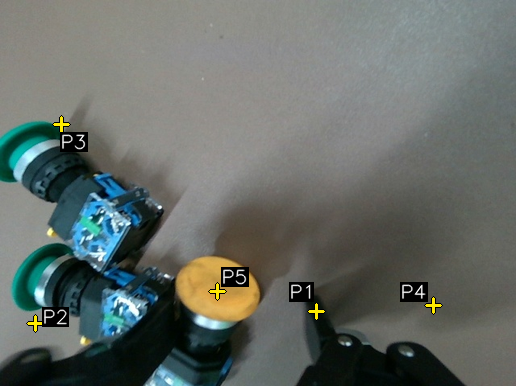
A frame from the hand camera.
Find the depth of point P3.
17.5 cm.

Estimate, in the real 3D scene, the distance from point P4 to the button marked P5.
~9.1 cm

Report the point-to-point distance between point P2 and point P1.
About 19.8 cm apart.

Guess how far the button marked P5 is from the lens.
Roughly 13.2 cm.

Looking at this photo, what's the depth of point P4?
Point P4 sits about 13.1 cm away.

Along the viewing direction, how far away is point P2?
Somewhere near 21.2 cm.

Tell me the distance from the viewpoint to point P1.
13.4 cm from the camera.

